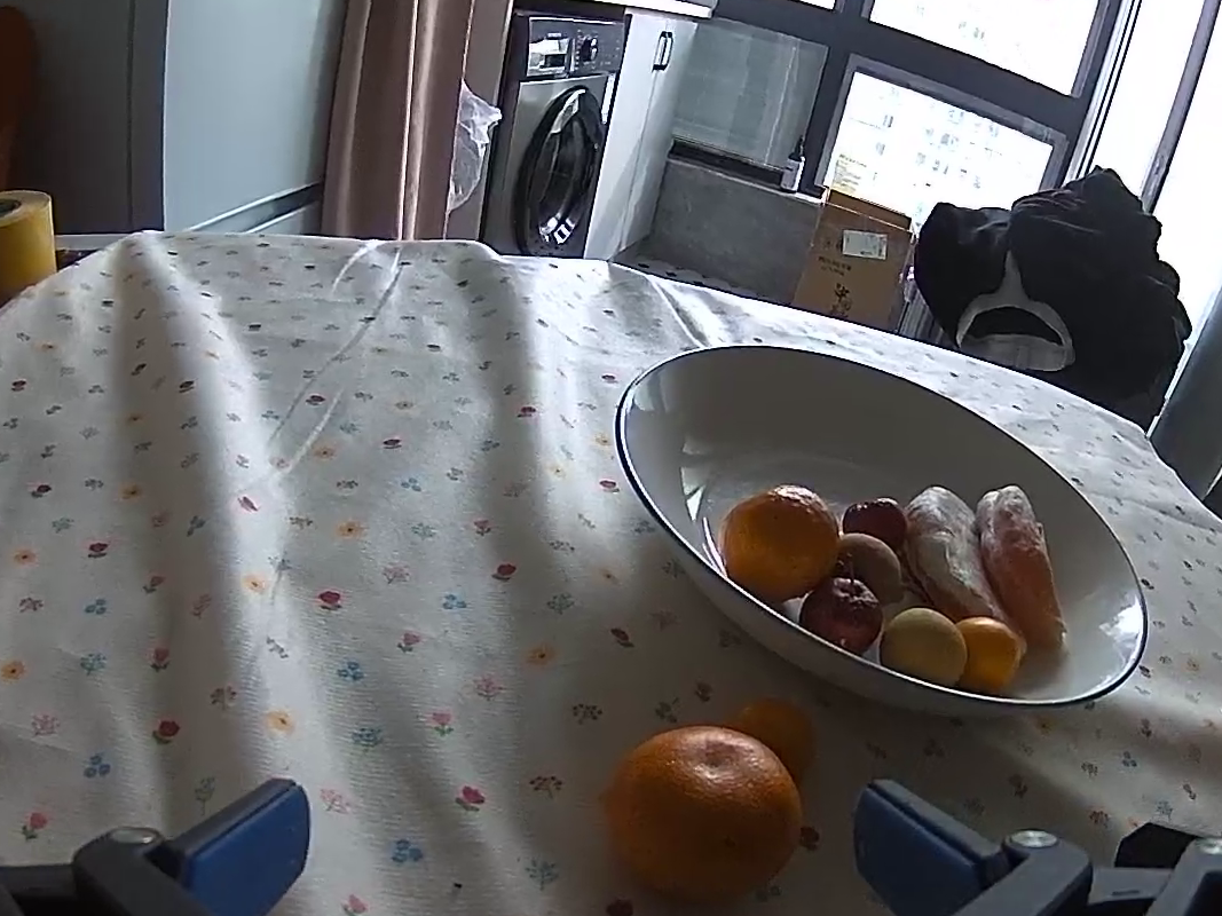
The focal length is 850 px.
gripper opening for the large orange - 4.4 centimetres
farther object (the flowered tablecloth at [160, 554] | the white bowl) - The white bowl
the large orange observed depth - 17.6 centimetres
